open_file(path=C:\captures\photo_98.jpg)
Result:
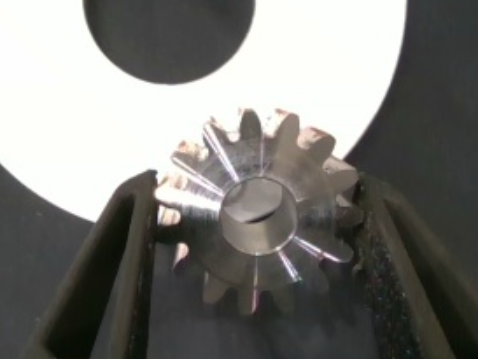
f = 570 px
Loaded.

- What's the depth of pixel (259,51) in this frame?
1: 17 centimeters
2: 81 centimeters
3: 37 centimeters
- 1: 17 centimeters
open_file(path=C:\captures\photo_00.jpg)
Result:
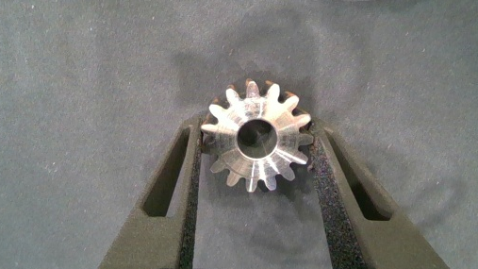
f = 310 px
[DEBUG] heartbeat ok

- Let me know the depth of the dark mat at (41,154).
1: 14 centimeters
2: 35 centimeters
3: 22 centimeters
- 1: 14 centimeters
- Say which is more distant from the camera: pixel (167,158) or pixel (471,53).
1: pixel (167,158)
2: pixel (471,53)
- 2: pixel (471,53)
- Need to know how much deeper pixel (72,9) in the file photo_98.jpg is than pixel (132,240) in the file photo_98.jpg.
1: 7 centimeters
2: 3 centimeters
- 1: 7 centimeters
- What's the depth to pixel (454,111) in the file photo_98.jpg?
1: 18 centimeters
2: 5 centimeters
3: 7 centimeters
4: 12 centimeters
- 1: 18 centimeters
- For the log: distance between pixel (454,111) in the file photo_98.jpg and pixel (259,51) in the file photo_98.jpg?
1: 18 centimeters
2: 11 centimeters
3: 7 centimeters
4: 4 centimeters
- 3: 7 centimeters
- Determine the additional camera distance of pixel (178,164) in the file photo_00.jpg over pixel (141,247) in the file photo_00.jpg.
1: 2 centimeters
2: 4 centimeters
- 2: 4 centimeters
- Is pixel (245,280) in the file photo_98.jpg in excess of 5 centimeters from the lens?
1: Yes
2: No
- 1: Yes
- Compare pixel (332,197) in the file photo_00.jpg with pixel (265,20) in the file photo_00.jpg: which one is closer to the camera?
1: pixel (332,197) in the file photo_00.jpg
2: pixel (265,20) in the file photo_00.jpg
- 1: pixel (332,197) in the file photo_00.jpg
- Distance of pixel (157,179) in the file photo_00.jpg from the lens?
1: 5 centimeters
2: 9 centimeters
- 2: 9 centimeters
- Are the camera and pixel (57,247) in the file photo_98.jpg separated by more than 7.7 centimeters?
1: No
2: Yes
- 2: Yes
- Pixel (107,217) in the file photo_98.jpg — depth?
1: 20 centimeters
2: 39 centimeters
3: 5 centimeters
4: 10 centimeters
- 4: 10 centimeters
